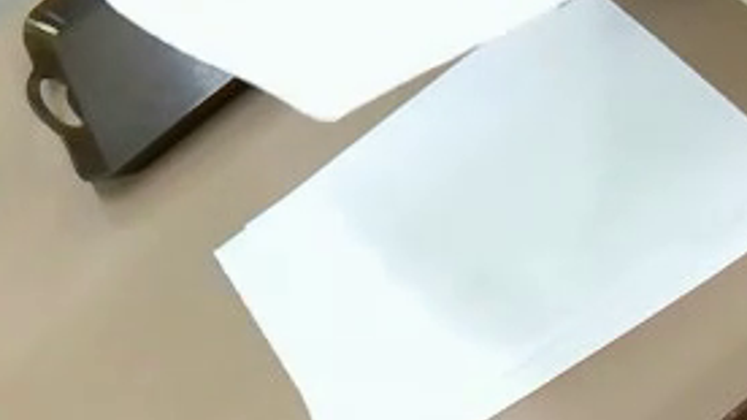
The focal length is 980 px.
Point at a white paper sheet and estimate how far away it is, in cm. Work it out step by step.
Location: (572, 180)
Opposite edges: (282, 363), (711, 90)
Span in the image = √((711 - 282)² + (363 - 90)²) = 508 px
Real span ≈ 31.5 cm
Depth = focal length × real span / span in the image = 980 × 31.5 / 508 = 60.8 cm
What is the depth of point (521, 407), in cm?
51.7
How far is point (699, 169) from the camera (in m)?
0.554
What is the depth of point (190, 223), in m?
0.698
